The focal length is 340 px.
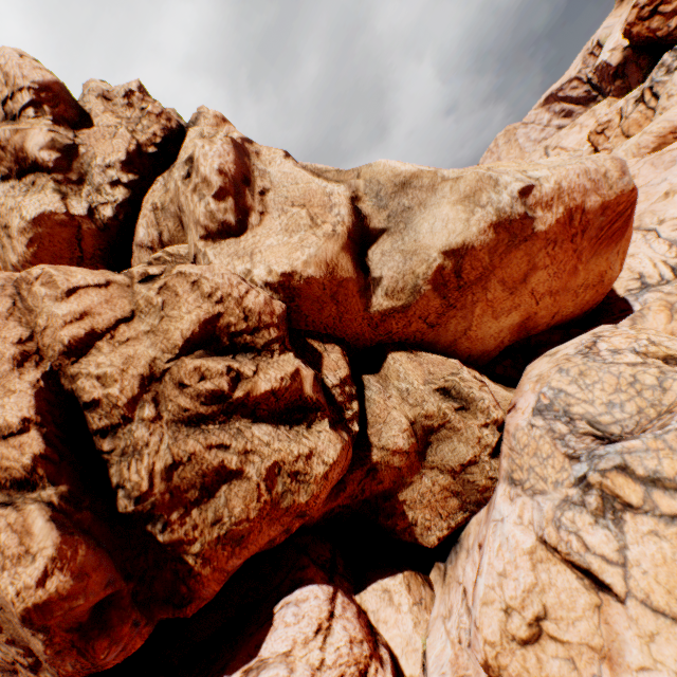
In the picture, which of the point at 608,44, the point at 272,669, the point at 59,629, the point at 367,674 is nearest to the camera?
the point at 59,629

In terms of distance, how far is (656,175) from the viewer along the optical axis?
1399 centimetres

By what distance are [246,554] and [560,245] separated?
1053 centimetres

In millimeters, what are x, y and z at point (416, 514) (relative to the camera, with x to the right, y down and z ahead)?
(2238, 5069, 9742)

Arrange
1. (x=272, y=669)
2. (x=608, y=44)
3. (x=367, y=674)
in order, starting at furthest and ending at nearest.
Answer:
(x=608, y=44), (x=367, y=674), (x=272, y=669)

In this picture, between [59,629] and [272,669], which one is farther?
[272,669]

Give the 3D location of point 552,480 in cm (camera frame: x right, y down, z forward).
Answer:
(425, 283, 672)

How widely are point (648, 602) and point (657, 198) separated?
550 inches

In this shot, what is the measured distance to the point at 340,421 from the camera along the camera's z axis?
8.30 meters

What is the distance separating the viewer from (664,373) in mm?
6699

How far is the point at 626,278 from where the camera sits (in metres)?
11.0

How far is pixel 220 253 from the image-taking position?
27.2 feet

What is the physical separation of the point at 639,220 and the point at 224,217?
569 inches

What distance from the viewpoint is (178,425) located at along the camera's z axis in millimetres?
6887

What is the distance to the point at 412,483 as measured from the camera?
373 inches

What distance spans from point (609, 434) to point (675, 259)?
7905mm

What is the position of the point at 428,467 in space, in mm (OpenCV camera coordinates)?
(2499, 3551, 9352)

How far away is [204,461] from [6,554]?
2.96 meters

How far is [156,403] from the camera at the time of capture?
6820mm

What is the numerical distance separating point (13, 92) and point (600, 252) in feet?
61.4

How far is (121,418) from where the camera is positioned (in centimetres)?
662

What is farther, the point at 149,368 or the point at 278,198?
the point at 278,198

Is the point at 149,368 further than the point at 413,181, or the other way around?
the point at 413,181
